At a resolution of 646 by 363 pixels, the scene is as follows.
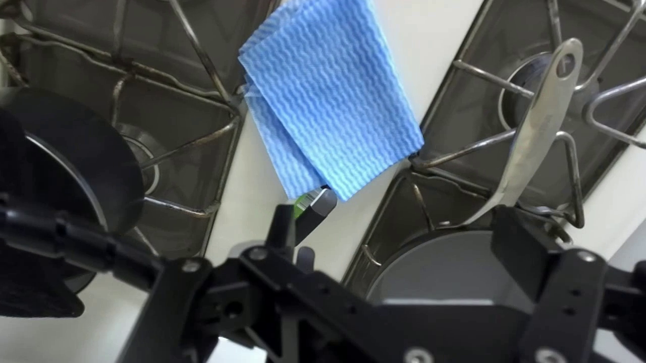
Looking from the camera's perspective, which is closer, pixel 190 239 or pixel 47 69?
pixel 47 69

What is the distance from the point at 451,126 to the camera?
0.386 metres

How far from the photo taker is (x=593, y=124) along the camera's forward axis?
349 millimetres

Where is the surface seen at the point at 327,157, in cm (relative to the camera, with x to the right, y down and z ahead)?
(0.2, -2.5, 35.7)

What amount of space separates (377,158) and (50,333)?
473 mm

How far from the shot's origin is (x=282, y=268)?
0.109 metres

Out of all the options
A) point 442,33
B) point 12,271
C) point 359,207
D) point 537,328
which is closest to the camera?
point 537,328

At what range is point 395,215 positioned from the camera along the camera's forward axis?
42.5cm

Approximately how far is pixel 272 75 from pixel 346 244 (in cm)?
21.1

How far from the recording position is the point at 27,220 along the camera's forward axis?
0.384 ft

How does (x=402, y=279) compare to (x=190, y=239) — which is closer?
(x=402, y=279)

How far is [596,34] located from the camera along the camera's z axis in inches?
13.80

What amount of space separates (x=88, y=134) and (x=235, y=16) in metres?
0.161

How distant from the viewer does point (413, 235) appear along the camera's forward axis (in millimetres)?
438

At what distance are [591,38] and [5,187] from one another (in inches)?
19.16

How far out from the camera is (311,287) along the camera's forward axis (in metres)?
0.093

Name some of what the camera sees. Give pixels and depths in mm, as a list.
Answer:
- pan (444, 267): 374 mm
- handle (536, 126): 267 mm

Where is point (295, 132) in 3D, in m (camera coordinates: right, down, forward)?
(-0.028, -0.048, 0.352)
